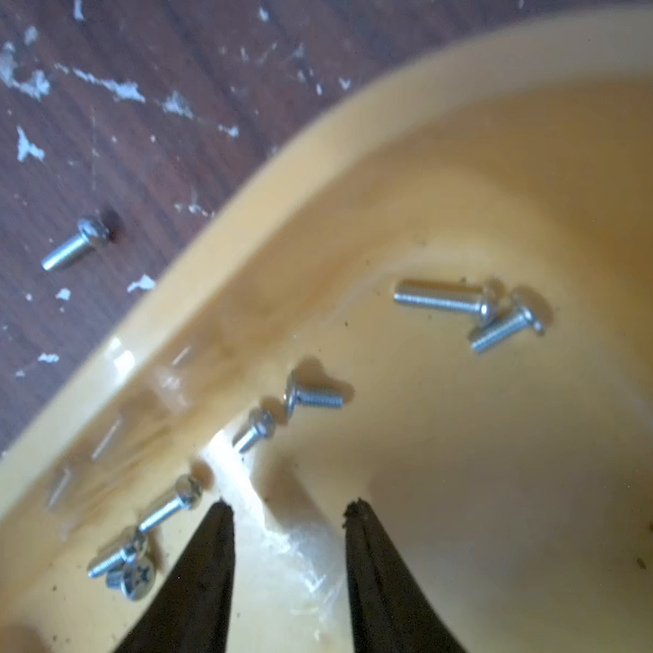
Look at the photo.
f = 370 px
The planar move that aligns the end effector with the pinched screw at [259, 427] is 0.008 m left and 0.013 m up.
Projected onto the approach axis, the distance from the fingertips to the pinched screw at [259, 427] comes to 0.021 m.
